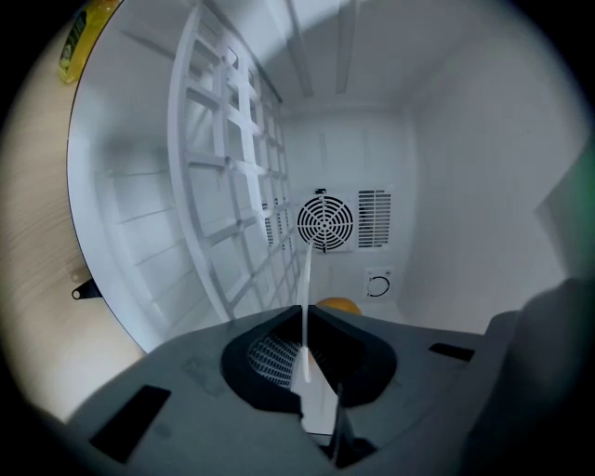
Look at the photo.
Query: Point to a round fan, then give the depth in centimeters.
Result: 325,222, 18 centimetres
